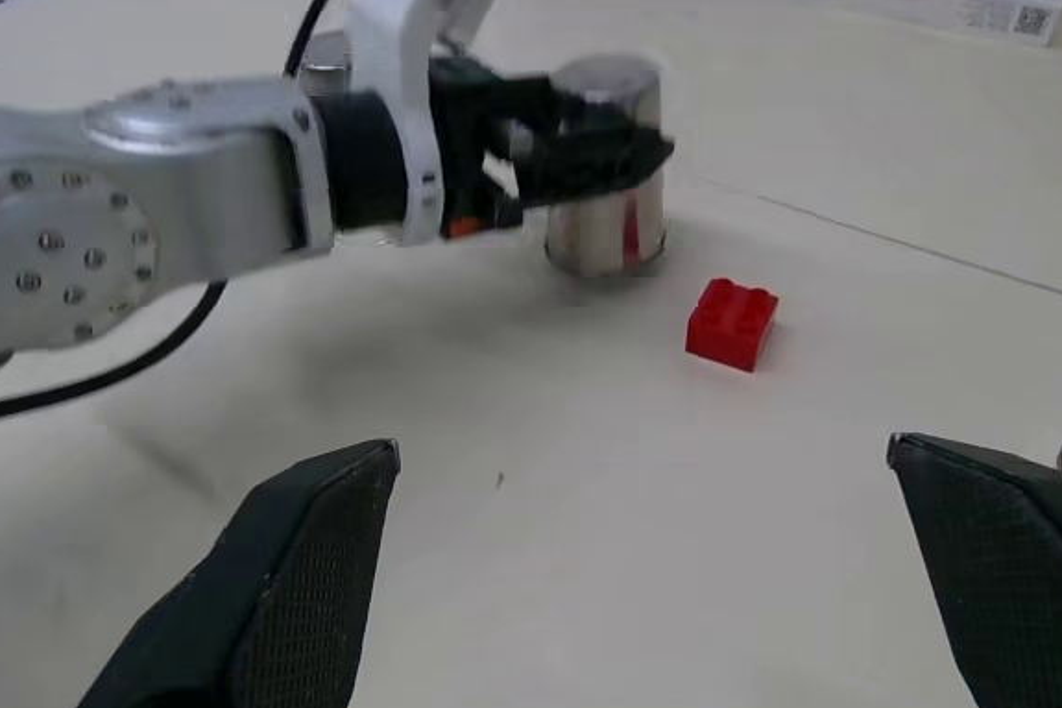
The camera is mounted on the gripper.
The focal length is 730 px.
* **depth to the block:** 30.4 cm.
* **the block real width:** 3.3 cm.
